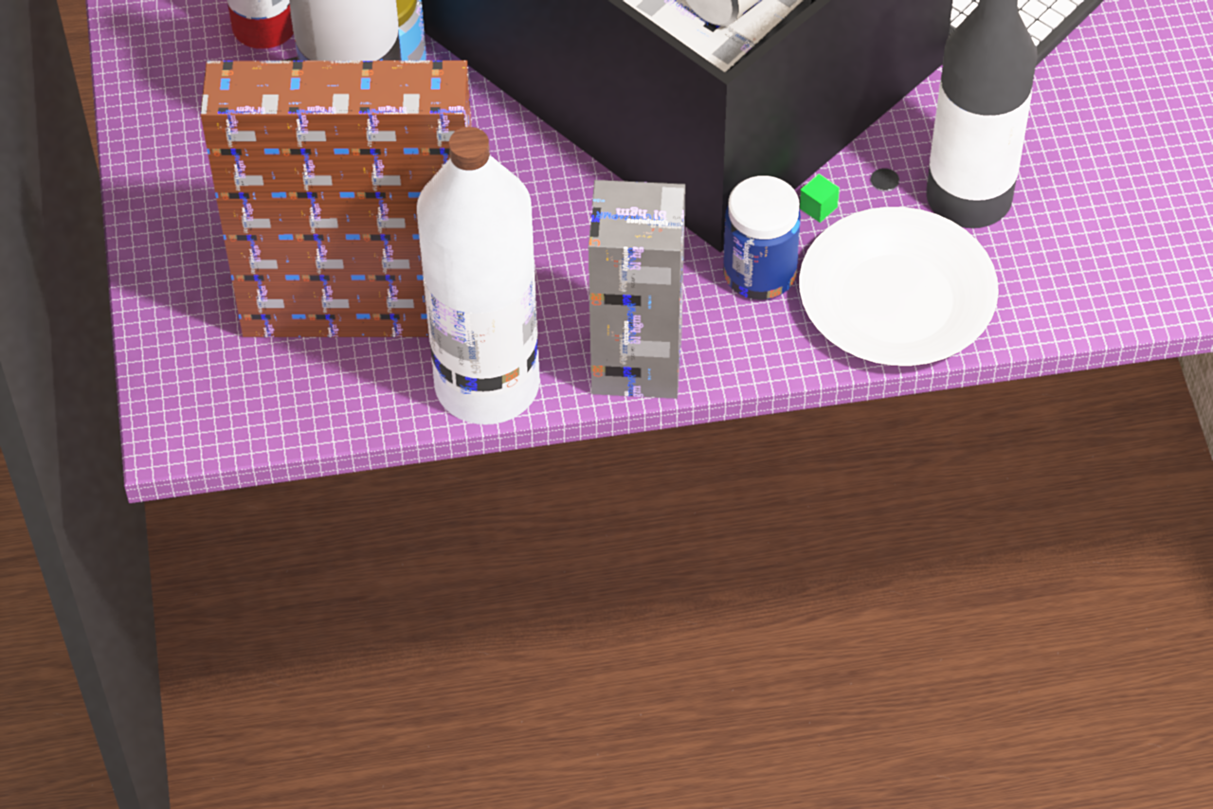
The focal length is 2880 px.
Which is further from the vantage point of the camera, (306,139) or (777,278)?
(777,278)

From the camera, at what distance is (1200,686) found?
3.200 metres

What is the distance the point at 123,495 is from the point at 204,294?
672mm

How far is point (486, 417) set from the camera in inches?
93.62

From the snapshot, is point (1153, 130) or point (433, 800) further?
point (433, 800)

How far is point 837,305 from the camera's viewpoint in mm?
2444

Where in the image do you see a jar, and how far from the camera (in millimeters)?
[761, 238], 2383 millimeters

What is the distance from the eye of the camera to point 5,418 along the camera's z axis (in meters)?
2.237

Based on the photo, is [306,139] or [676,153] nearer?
[306,139]

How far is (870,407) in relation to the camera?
134.55 inches

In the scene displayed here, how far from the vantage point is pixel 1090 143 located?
2551mm

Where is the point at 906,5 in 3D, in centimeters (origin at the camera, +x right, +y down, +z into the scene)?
(25.7, -34.3, 247.1)

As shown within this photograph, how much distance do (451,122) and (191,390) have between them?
0.367 meters

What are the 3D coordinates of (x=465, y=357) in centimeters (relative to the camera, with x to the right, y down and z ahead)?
(-11.3, -3.8, 231.1)

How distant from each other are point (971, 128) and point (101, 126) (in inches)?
30.54

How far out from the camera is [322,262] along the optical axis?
2.352 meters

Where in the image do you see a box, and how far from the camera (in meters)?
(636, 288), 2.276 meters

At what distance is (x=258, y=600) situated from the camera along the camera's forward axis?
3274mm

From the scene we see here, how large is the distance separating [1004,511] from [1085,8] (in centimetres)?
86.0
